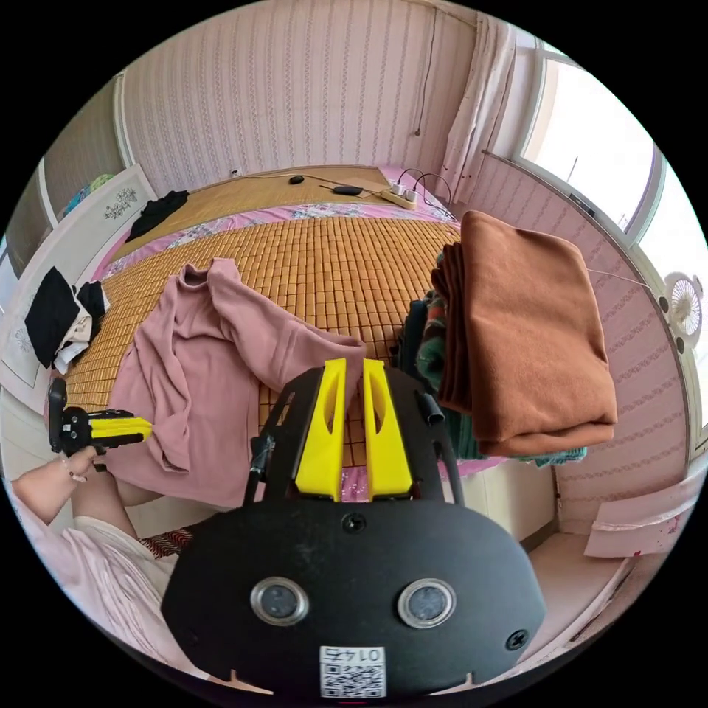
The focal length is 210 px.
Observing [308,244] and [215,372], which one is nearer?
[215,372]

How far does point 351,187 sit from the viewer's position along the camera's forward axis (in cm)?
80.7

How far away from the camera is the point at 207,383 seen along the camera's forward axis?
341 mm

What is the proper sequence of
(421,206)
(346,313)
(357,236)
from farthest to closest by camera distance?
(421,206), (357,236), (346,313)

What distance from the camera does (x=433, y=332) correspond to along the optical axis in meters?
0.227

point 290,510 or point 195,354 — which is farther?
point 195,354

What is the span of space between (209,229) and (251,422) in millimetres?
880

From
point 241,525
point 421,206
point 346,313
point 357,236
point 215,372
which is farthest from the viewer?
point 421,206

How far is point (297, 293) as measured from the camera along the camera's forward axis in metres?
0.479

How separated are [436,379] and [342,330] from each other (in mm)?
254

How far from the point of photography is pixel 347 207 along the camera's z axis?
0.732 m

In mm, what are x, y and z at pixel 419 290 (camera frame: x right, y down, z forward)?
(168, -186, 507)

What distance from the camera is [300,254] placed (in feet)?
1.820

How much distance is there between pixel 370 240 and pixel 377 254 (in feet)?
0.280

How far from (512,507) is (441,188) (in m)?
2.235

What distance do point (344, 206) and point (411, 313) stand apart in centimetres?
70.3

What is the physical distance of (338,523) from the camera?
44 mm

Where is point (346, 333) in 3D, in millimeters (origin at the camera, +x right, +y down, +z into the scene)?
(-18, -57, 423)

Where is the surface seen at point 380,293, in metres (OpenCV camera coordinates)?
(0.063, -0.165, 0.488)

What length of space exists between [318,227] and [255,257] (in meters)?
0.247

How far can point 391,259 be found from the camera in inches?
22.06

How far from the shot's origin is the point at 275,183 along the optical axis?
91.1 centimetres

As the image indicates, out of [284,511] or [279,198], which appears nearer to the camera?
[284,511]
